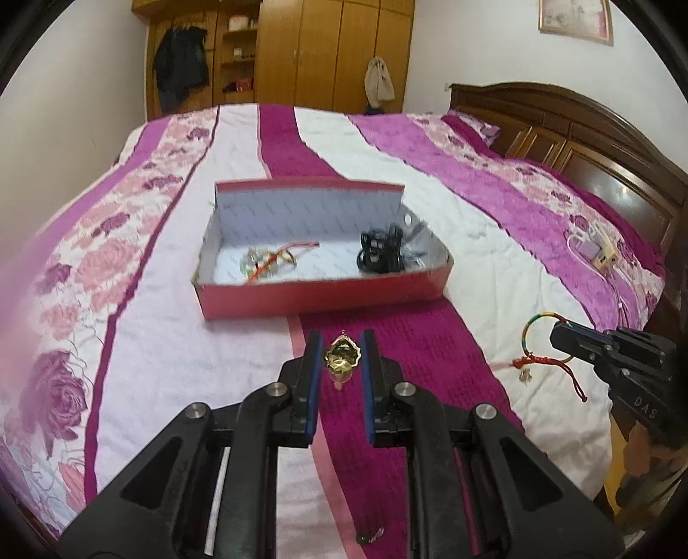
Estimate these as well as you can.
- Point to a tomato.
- Can't see any tomato
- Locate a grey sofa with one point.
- Not in view
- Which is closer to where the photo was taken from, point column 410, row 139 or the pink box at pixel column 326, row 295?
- The pink box at pixel column 326, row 295
